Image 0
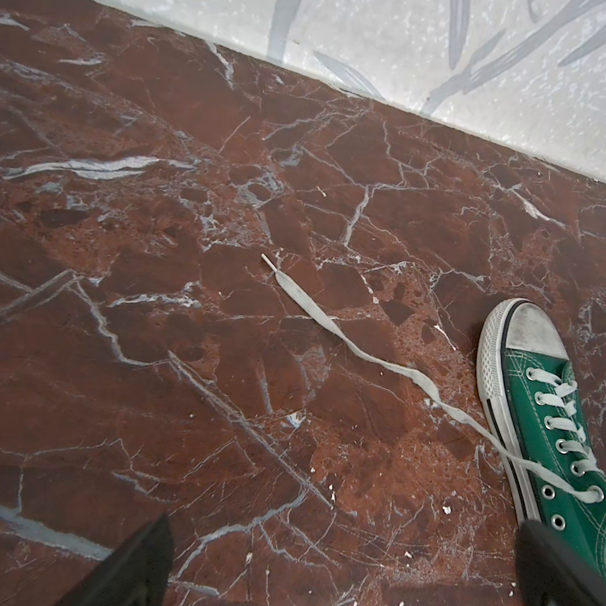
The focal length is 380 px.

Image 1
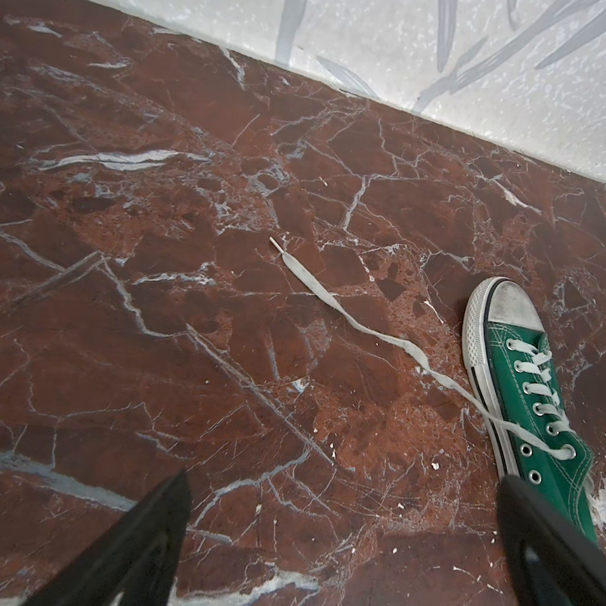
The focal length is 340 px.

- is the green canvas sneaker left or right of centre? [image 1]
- right
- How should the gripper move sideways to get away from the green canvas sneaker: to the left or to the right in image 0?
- left
